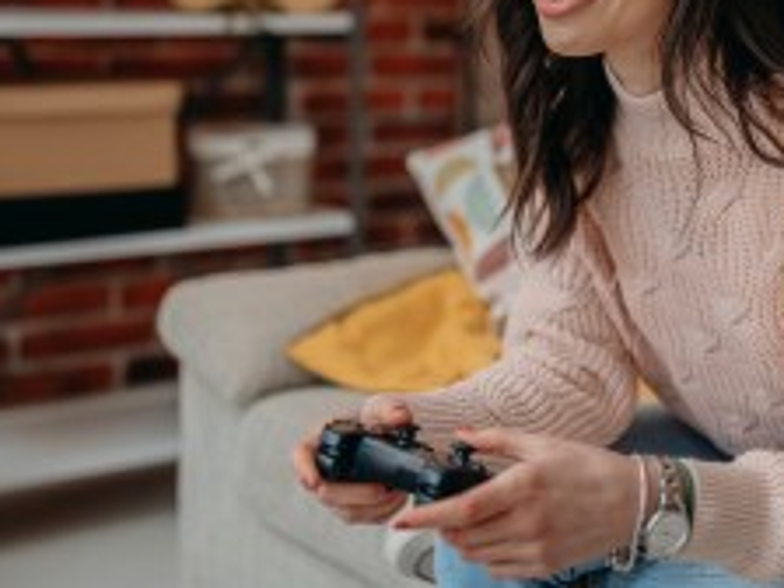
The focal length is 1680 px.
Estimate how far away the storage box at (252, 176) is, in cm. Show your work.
Endpoints: (188, 153), (315, 153)
Physical size ≈ 22.9 cm
Size in pixels = 315 - 188 = 127 px
Distance from the camera = focal length * physical size / size in pixels = 1680 * 22.9 / 127 = 302.9 cm
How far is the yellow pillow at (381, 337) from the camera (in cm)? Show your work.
Endpoints: (306, 370), (482, 298)
Physical size ≈ 24.6 cm
Size in pixels = sqrt((482 - 306)^2 + (370 - 298)^2) = 190 px
Distance from the camera = focal length * physical size / size in pixels = 1680 * 24.6 / 190 = 217.5 cm
